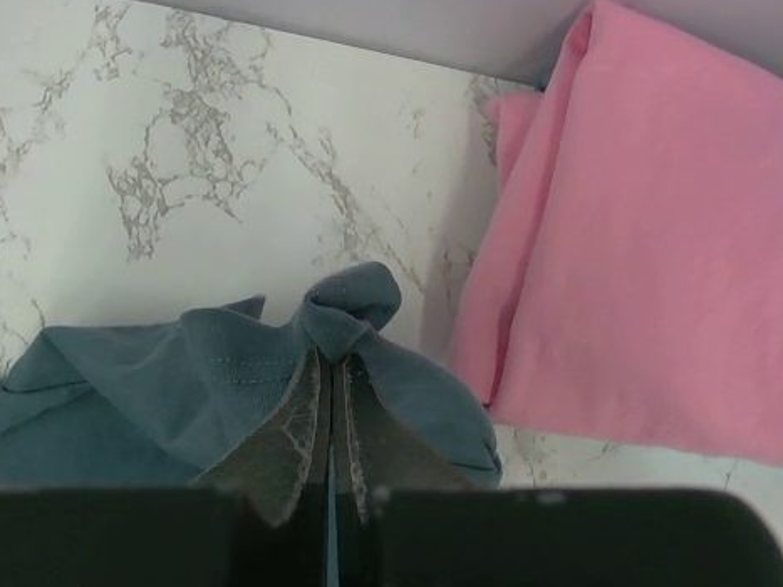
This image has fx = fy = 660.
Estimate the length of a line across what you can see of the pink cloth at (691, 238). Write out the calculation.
Physical size ≈ 18.2 cm
Edges: (662, 444), (719, 50)
Size in the image = √((719 − 662)² + (444 − 50)²) = 398 px
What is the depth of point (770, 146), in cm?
29.0
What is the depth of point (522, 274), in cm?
28.5
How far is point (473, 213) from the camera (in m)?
0.36
